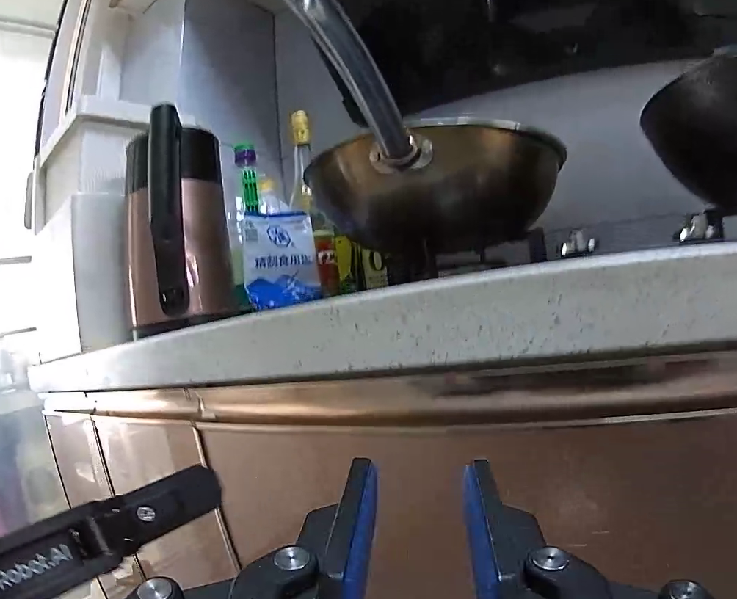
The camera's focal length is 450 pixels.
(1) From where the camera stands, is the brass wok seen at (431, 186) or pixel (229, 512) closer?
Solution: pixel (229, 512)
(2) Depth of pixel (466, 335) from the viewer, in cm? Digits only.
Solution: 23.0
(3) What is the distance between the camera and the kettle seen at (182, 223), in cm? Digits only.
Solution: 46.1
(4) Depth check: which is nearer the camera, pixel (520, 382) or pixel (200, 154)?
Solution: pixel (520, 382)
